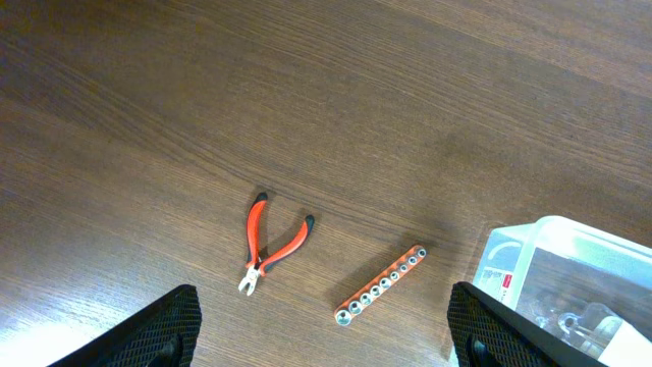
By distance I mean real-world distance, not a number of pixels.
If I drew a straight line from the spot at pixel (396, 278) to the spot at pixel (495, 66), how long would it be?
=> 11.2 in
If I'm looking through this camera, how far away is the spot at pixel (153, 31)?
=> 15.9 in
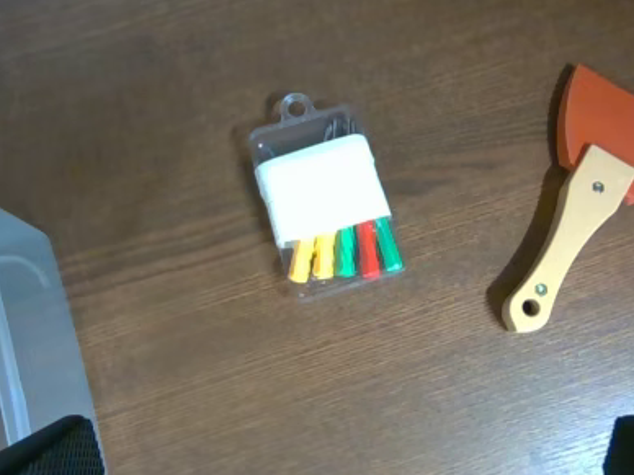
If I drew a straight line from the spot at pixel (629, 5) to the spot at pixel (507, 173), how long would it be?
=> 6.3 in
If I'm looking through this camera, how far away is the spot at pixel (389, 217)?
=> 12.8 in
